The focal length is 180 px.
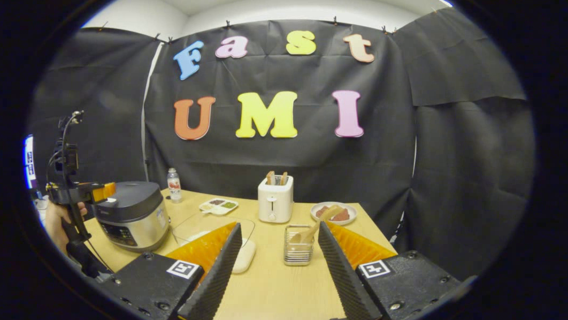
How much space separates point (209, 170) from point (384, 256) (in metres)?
1.06

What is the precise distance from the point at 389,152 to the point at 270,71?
0.92 m

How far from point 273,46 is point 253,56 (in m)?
0.16

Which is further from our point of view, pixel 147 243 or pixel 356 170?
pixel 356 170

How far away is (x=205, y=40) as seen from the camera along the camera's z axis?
3.099 ft

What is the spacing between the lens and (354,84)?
88.3 centimetres

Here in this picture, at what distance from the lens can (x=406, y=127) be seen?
842 millimetres

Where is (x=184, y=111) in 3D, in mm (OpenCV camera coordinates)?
(-669, -375, 983)

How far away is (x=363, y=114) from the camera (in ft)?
2.88

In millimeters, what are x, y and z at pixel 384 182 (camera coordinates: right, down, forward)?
(601, 152, 900)

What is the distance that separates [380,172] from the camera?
89.9 centimetres

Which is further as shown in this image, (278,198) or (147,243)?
(278,198)

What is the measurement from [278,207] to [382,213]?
29.18 inches

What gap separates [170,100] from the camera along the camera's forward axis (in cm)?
97.5

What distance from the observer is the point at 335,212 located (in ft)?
1.22

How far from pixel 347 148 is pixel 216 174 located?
78.7 centimetres

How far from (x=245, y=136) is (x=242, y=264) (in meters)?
0.79

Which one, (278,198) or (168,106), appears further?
(168,106)

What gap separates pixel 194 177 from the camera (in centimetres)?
100.3

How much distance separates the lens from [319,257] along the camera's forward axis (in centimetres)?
41.6

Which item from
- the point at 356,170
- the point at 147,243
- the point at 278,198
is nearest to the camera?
the point at 147,243

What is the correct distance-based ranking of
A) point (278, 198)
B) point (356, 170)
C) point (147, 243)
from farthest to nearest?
1. point (356, 170)
2. point (278, 198)
3. point (147, 243)

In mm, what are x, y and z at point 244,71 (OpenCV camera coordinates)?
(-251, -653, 962)
